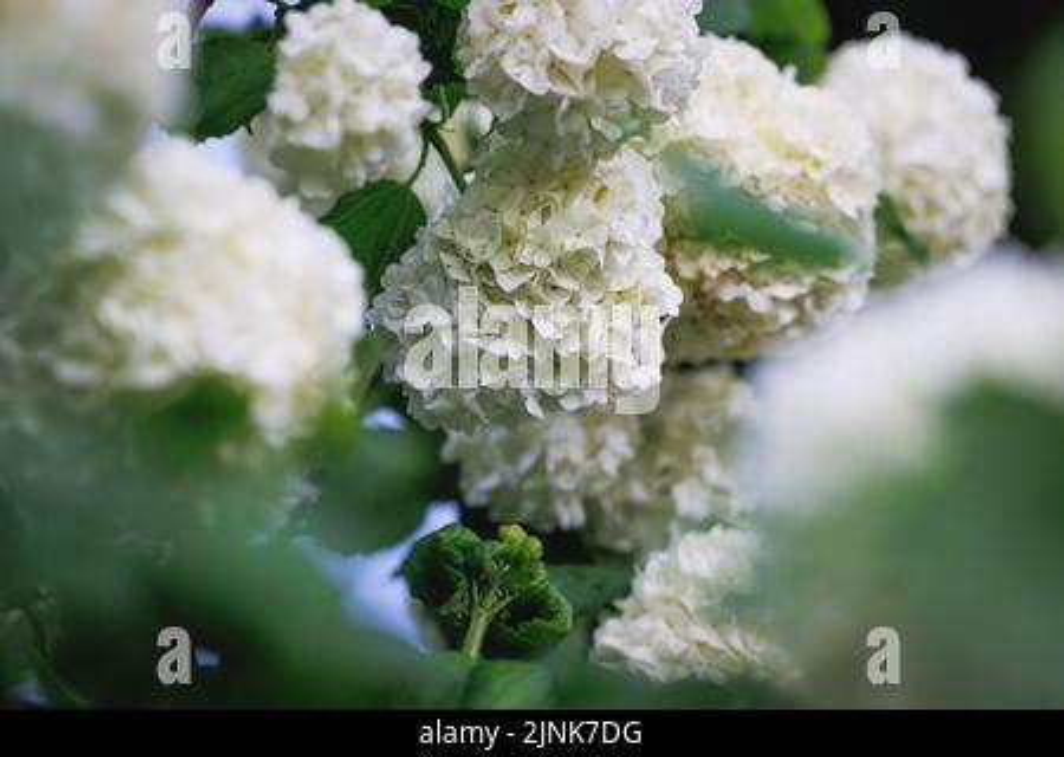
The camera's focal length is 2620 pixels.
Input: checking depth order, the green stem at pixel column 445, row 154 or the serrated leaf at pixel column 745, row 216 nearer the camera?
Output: The serrated leaf is the nearer one.
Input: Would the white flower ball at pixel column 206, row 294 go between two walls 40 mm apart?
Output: no
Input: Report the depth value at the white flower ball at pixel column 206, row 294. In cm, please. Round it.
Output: About 58 cm from the camera.
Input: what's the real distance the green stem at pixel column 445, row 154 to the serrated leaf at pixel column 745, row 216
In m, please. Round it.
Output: Around 0.24 m, point to point.
